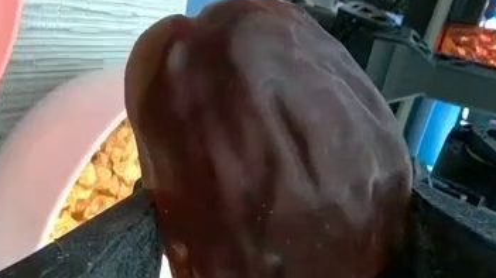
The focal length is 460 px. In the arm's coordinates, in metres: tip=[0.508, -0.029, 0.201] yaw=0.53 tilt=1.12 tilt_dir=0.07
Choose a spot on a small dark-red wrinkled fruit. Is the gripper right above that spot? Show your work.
Small dark-red wrinkled fruit: pixel (274, 154)
Where the gripper would land: (284, 209)
Gap right in the picture ≈ -0.006 m
Gap up in the picture ≈ 0.024 m
Picture right, in the arm's axes = (cos(yaw), sin(yaw)) = (cos(0.53), sin(0.53)) = (0.863, 0.506)
Picture up, in the arm's axes = (-sin(yaw), cos(yaw)) = (-0.506, 0.863)
Move = gap right * picture right + gap up * picture up = -0.006 * (0.863, 0.506) + 0.024 * (-0.506, 0.863) = (-0.017, 0.018) m
New position = tip + move = (0.508, -0.029) + (-0.017, 0.018) = (0.491, -0.011) m
Distance to move = sqrt((-0.017)^2 + 0.018^2) = 0.025 m
Lined up (within 0.02 m)? 0.025 >= 0.02, so no
